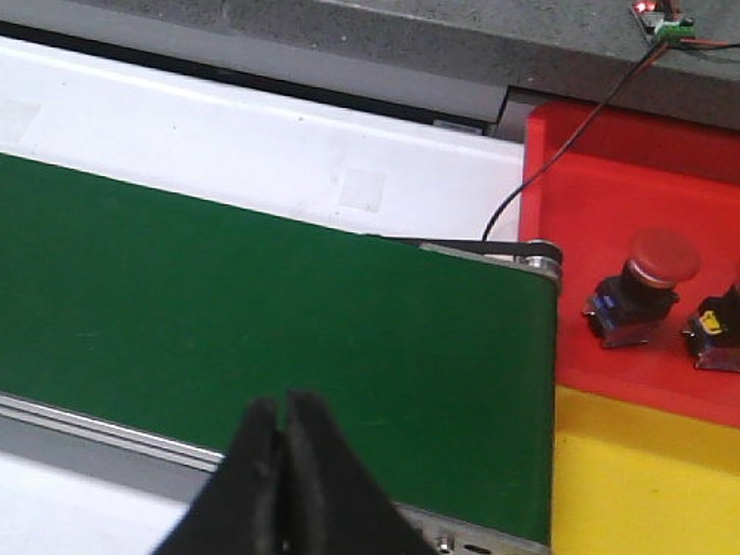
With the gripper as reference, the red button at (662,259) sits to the right.
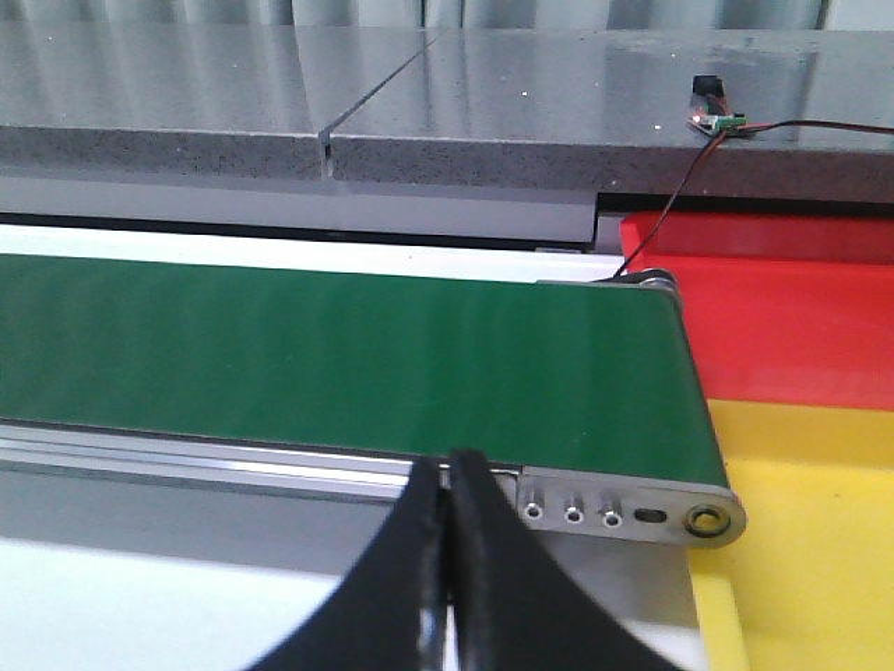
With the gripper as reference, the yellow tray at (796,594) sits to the right.
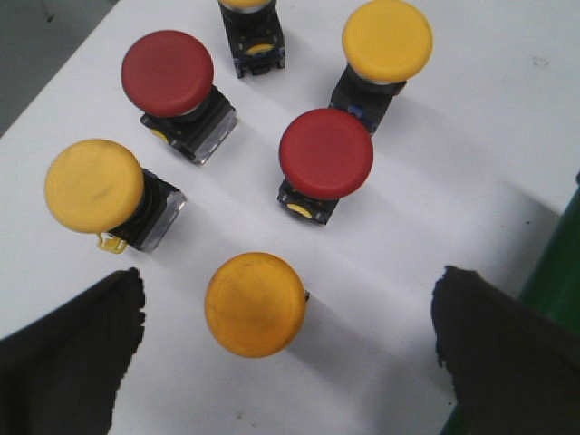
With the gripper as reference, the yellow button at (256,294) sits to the left.
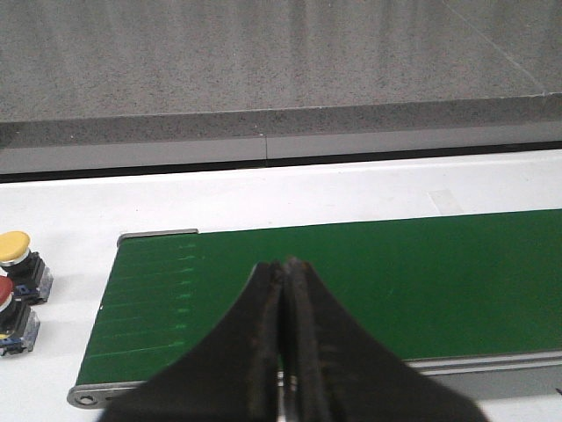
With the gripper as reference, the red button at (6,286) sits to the left.
